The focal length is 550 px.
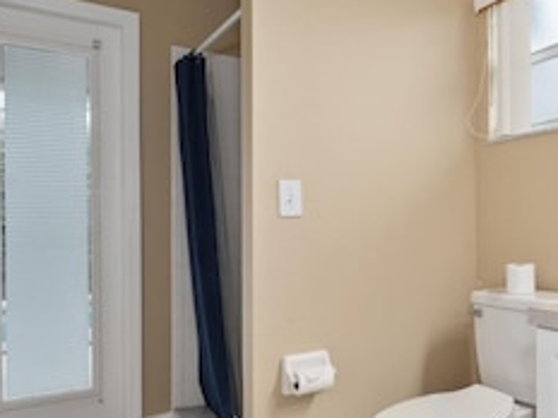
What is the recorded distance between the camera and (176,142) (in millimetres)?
3070

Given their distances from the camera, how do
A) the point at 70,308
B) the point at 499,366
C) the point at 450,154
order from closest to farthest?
the point at 499,366 → the point at 450,154 → the point at 70,308

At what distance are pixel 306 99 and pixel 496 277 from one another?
1004mm

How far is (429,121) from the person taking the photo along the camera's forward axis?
2123 millimetres

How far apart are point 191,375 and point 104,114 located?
1.35 meters

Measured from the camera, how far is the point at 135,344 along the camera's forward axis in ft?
9.66

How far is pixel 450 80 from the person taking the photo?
2.16 meters

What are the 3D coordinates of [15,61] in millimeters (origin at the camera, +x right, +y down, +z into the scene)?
(-1047, -636, 2927)

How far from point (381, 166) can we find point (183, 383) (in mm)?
1660

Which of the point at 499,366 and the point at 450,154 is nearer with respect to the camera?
the point at 499,366

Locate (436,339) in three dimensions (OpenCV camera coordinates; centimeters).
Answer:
(64, 53, 210)

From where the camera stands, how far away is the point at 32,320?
2.90 meters

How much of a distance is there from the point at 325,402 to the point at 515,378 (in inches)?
26.4

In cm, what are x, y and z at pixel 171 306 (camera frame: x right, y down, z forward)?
(-46, 50, 305)

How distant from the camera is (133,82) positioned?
3.01 metres

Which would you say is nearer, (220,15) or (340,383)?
(340,383)

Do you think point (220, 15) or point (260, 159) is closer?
point (260, 159)

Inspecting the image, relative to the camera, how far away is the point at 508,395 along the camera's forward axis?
1.65 metres

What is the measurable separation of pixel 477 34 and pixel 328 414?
1.62m

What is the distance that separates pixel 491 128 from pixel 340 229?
0.74 metres

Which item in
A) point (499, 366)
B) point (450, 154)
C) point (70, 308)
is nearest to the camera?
point (499, 366)

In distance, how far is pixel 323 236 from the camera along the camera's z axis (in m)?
1.96

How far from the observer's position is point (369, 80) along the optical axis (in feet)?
6.67
